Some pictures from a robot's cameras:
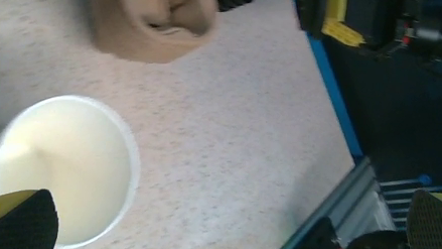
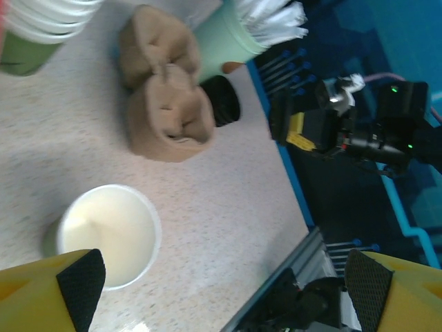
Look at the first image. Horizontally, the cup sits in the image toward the left.
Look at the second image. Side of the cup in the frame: left.
